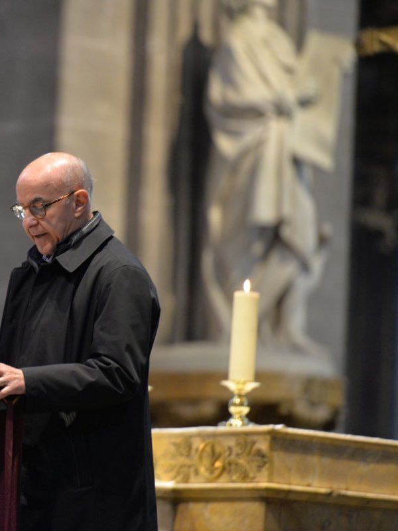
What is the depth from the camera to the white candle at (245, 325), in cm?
1014.8
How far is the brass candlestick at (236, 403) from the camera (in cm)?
1014.8
